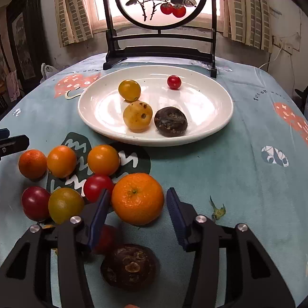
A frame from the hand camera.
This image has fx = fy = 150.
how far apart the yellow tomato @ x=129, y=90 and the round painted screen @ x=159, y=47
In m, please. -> around 0.299 metres
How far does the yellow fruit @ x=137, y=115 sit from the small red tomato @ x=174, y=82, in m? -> around 0.140 metres
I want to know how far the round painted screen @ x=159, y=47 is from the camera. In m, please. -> around 0.383 metres
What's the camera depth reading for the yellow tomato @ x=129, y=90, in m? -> around 0.220 metres
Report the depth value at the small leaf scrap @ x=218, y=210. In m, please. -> around 0.123 metres
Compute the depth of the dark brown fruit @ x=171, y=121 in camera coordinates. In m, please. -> around 0.171 metres
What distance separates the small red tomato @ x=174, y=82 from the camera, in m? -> around 0.257 metres
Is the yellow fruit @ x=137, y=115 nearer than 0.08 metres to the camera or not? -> no
